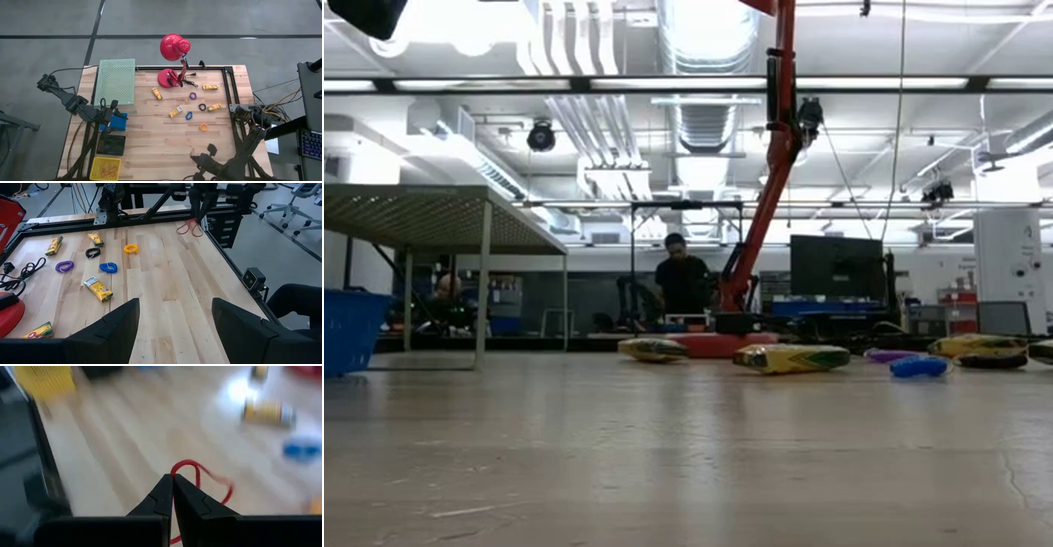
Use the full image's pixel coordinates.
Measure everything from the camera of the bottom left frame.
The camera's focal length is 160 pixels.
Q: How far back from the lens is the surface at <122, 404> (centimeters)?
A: 36.9 centimeters
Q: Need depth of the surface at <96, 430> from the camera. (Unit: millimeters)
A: 331 millimeters
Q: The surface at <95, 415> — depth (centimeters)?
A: 35.3 centimeters
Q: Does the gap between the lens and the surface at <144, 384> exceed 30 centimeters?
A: yes
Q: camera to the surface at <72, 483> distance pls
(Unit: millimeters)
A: 272 millimeters
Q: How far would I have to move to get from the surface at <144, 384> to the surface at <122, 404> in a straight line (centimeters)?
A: 8.2 centimeters
